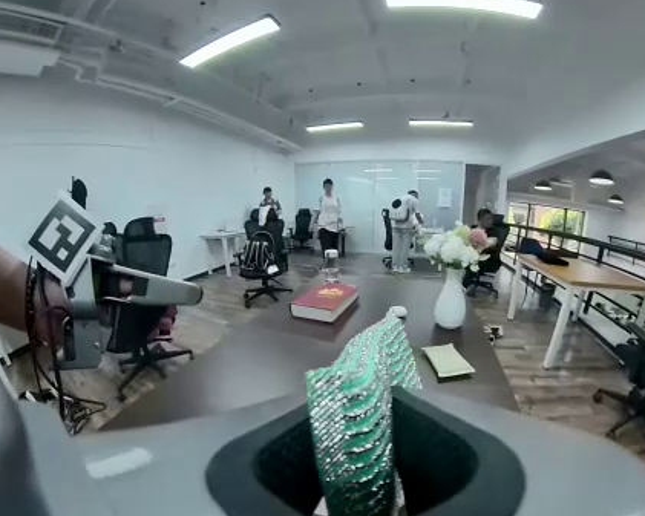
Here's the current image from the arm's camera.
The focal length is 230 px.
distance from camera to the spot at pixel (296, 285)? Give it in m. 3.40
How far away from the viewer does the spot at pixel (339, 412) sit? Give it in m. 0.07
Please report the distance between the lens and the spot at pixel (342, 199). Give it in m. 5.50
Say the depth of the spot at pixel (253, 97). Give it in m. 3.58
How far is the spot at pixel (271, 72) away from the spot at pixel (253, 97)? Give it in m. 0.58
